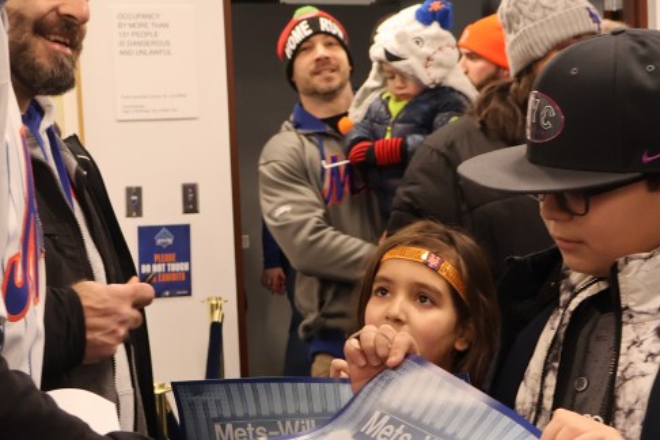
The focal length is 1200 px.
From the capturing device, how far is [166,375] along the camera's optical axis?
514 cm

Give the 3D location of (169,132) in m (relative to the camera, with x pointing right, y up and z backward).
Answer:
(-0.69, 0.38, -5.15)

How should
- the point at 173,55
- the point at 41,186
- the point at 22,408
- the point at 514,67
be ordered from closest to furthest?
the point at 22,408
the point at 41,186
the point at 514,67
the point at 173,55

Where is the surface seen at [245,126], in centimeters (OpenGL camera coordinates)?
(-50, 54, -701)

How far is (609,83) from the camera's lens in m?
1.37

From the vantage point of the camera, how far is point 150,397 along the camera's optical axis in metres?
2.41

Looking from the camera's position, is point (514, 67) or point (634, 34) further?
point (514, 67)

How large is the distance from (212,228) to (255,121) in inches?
73.6

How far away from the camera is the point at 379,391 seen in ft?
4.68

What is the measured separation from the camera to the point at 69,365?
1969 mm

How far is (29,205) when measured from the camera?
48.5 inches

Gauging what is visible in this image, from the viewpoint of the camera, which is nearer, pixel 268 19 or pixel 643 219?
pixel 643 219

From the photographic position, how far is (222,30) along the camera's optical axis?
527cm

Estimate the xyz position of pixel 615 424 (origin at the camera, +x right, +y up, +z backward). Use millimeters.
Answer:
(319, -229, -1360)

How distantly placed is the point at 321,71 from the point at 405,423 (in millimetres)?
3210

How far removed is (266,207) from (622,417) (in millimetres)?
2936

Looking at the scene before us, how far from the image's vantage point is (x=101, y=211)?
7.90 feet

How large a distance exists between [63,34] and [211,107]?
299cm

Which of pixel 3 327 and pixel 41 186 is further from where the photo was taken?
pixel 41 186

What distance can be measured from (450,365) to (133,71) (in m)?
3.26

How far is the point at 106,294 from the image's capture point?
2.00m

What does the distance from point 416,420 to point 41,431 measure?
533mm

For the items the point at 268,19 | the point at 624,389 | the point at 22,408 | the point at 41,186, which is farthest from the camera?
the point at 268,19
